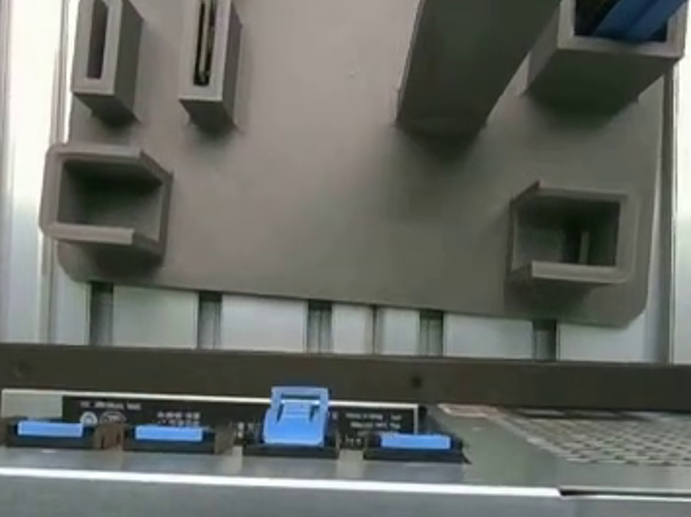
Give an estimate of the distance between the surface at (157, 315) and the surface at (442, 237). Round it.
Answer:
0.11 m
Give an estimate of the distance between the surface at (90, 426) and the surface at (422, 475). Round it.
Answer:
0.06 m
Give an estimate of the distance between the surface at (325, 258) and the surface at (4, 6). Round it.
Answer:
0.15 m
Which is more close to camera, the surface at (4, 6) or the surface at (422, 475)?
Answer:
the surface at (422, 475)
So how far away from us is the surface at (90, 426) in this picture? Round it.
Answer:
0.13 m
Depth reading at the surface at (325, 258)? Round it.
Answer:
0.28 m
